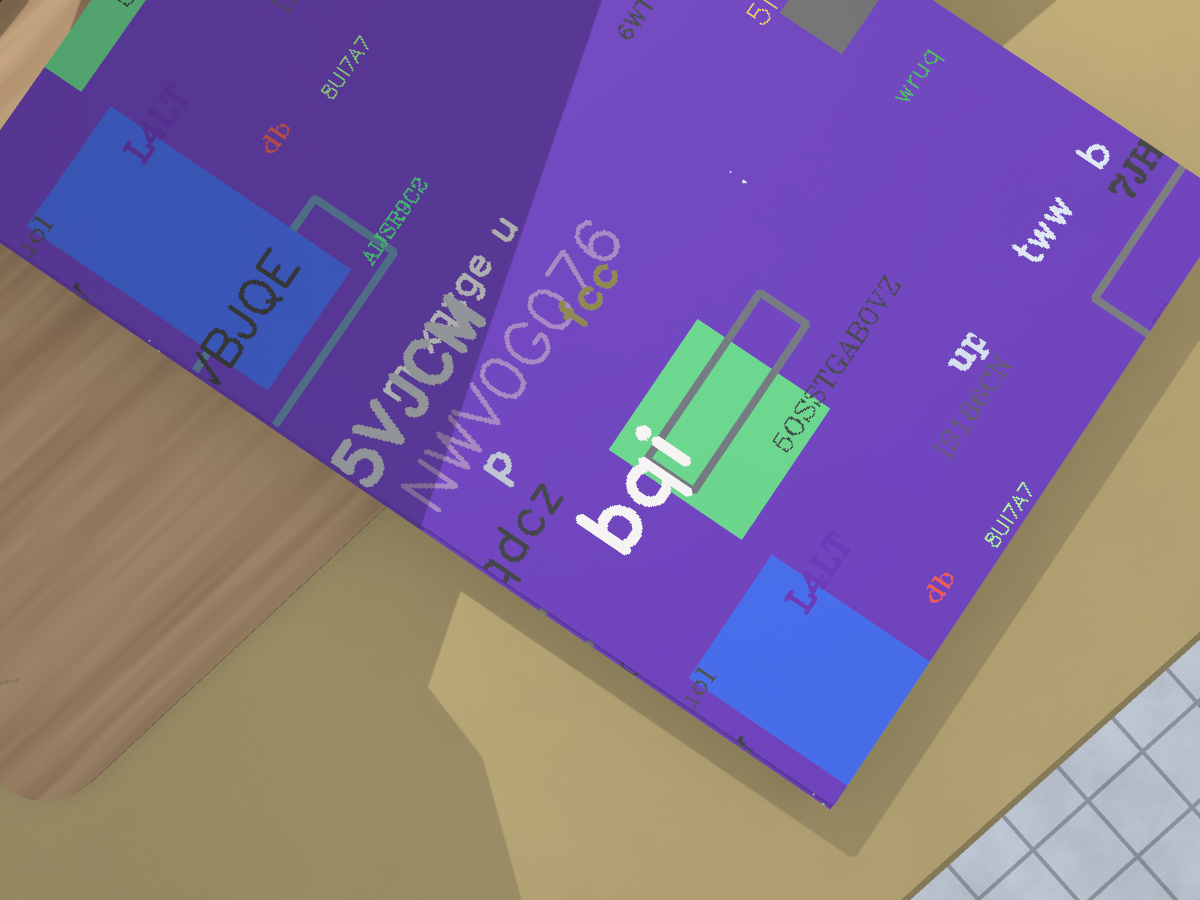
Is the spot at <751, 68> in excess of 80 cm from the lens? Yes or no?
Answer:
No.
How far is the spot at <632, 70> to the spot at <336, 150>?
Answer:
~6.6 cm.
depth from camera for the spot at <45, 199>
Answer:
~33.2 cm.
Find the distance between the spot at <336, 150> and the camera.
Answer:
~33.3 cm.
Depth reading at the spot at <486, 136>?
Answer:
~33.3 cm.
